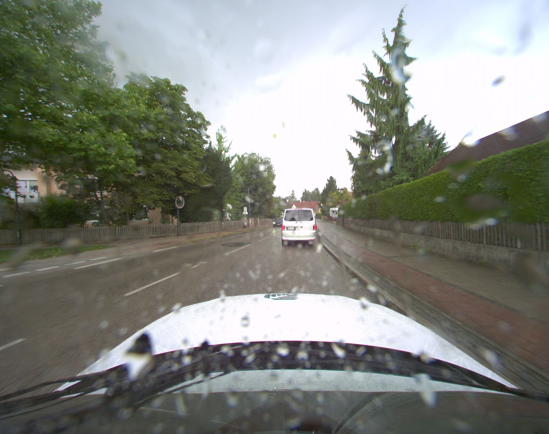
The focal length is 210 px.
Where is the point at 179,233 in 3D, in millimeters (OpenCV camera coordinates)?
(-7757, 1355, 16095)

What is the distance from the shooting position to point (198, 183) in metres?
15.1

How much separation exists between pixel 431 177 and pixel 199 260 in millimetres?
8562

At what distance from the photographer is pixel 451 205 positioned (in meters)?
6.06

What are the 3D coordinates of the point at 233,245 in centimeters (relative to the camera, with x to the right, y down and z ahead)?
(-237, 157, 1101)

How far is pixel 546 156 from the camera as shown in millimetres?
3887

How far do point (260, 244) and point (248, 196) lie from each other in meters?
25.7

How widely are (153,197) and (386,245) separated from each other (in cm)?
1336

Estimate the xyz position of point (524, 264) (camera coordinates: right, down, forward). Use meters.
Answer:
(5.14, 1.01, 4.28)

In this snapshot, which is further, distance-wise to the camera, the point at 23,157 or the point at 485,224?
the point at 23,157

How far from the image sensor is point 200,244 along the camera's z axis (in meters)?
11.5

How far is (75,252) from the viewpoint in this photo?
9.49 m

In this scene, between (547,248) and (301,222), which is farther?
(301,222)

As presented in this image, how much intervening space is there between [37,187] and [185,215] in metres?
19.8

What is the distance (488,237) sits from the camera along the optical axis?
5.10m

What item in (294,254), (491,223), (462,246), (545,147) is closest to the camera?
(545,147)

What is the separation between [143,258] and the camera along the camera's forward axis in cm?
779

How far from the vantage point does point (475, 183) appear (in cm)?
528

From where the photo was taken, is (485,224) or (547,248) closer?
(547,248)

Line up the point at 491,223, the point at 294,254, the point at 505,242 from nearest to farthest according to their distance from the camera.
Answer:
the point at 505,242 → the point at 491,223 → the point at 294,254

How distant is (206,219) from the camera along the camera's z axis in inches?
748

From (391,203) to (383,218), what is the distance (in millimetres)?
1445

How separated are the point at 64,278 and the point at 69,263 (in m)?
2.55
